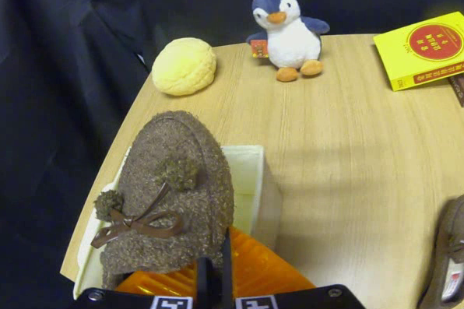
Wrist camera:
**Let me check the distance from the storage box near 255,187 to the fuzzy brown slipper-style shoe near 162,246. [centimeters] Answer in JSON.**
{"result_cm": 15.4}

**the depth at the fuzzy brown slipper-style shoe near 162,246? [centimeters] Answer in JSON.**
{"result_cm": 10.8}

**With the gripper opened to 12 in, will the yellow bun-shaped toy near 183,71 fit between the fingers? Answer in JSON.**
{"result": true}

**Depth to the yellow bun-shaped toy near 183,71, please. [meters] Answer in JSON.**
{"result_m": 0.582}

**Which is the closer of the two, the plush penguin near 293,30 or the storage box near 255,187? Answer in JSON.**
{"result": "storage box"}

